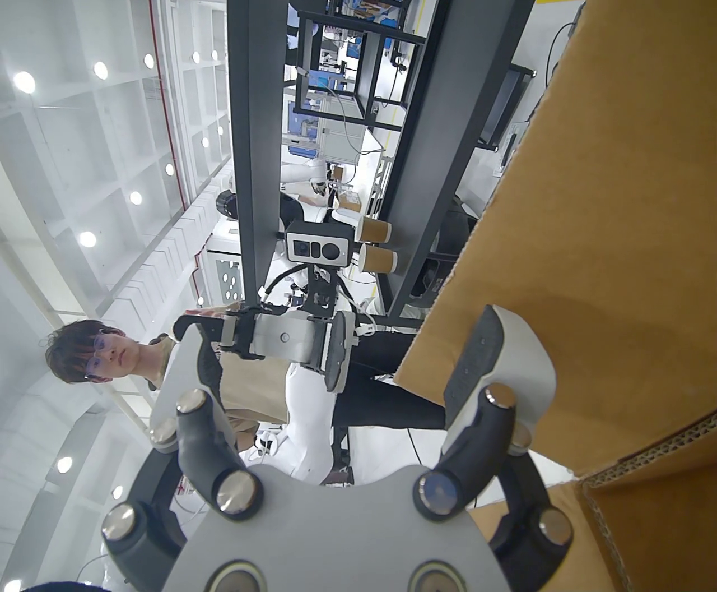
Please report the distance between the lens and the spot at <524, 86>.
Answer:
About 103.2 centimeters.
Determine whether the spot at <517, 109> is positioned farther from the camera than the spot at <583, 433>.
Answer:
Yep.
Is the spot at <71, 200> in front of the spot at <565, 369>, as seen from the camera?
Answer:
Nope.
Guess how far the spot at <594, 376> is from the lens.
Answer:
About 10.7 centimeters.
